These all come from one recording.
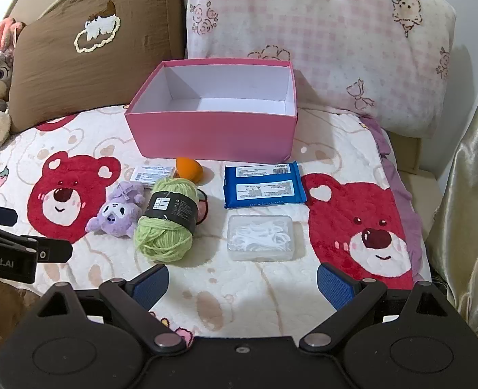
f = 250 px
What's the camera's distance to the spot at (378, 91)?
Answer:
Approx. 18.3 inches
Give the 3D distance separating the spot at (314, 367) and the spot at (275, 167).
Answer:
Approx. 15.1 inches
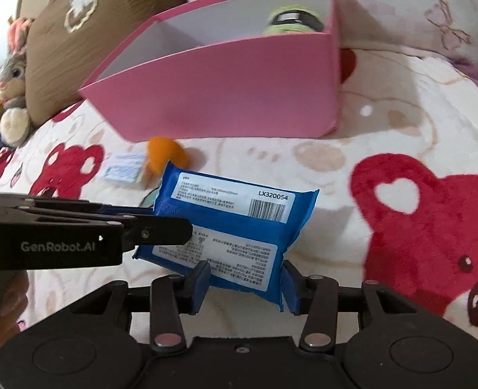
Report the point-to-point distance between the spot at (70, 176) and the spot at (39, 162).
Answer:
Approx. 8.4 inches
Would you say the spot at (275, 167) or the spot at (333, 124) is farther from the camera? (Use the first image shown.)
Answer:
The spot at (333, 124)
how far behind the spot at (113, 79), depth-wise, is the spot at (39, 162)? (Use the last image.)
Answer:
Approx. 8.9 inches
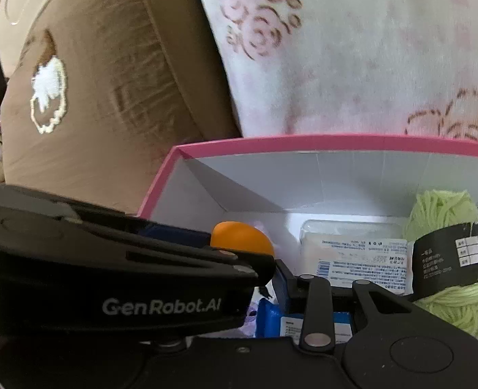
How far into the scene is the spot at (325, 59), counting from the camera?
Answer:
Approx. 5.4 inches
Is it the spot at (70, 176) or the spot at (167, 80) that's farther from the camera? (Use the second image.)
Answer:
The spot at (70, 176)
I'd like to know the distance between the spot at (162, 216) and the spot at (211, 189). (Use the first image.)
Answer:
Approx. 4.9 inches
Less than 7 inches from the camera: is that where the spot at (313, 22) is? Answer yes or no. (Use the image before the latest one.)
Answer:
No
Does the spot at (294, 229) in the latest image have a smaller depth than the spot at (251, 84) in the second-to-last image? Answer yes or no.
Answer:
No
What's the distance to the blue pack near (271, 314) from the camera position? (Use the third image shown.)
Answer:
Approx. 6.6 inches
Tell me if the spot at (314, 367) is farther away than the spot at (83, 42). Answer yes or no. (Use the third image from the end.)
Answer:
No
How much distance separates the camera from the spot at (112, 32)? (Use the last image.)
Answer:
Approx. 6.3 inches
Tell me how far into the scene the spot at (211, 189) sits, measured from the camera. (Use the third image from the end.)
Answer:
Approx. 16.4 inches
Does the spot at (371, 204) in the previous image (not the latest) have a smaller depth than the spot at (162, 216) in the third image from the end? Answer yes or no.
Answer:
Yes
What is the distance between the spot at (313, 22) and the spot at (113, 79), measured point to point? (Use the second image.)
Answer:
Approx. 9.0 inches
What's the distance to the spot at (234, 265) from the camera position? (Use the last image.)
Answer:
Approx. 3.1 inches
